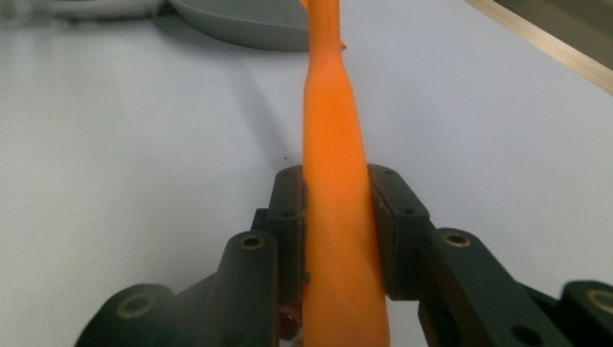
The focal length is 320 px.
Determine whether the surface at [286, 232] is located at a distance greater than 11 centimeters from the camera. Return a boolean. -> False
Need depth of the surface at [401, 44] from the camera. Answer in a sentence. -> The surface at [401, 44] is at a depth of 30.0 centimeters.
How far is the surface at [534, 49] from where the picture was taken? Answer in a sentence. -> The photo places the surface at [534, 49] at a depth of 31.7 centimeters.
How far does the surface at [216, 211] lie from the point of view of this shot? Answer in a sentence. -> The camera's distance to the surface at [216, 211] comes out to 16.6 centimeters.
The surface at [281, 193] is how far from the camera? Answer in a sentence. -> The distance from the camera to the surface at [281, 193] is 8.8 centimeters.
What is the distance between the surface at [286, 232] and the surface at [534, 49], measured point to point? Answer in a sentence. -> The distance separating the surface at [286, 232] and the surface at [534, 49] is roughly 36.6 centimeters.
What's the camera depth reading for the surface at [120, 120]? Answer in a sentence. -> The surface at [120, 120] is at a depth of 20.2 centimeters.
